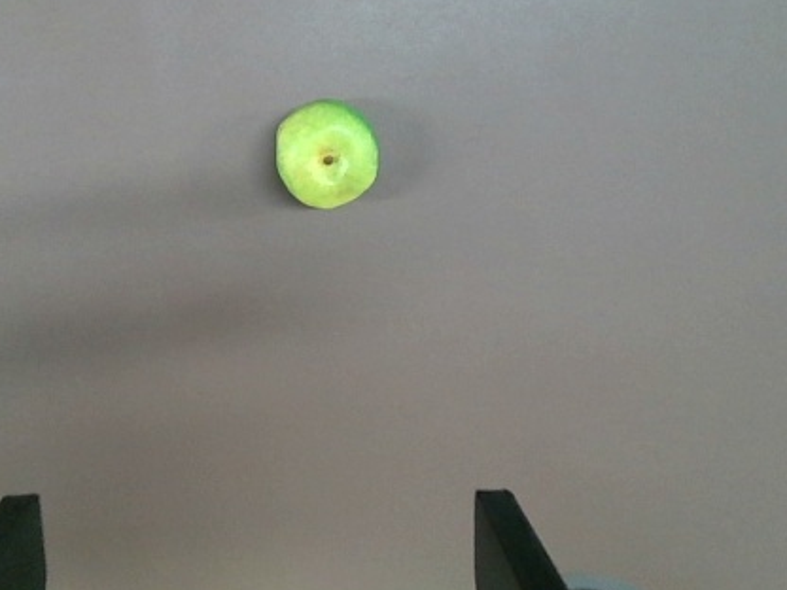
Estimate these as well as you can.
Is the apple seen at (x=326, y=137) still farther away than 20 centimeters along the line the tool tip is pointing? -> Yes
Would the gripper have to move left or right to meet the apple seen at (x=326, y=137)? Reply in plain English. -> The lateral correction needed for the apple seen at (x=326, y=137) is to the right.
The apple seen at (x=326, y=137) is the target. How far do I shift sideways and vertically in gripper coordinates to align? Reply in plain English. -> The alignment correction needed for the apple seen at (x=326, y=137) in gripper coordinates is 2.8 centimeters right and 9.0 centimeters up.
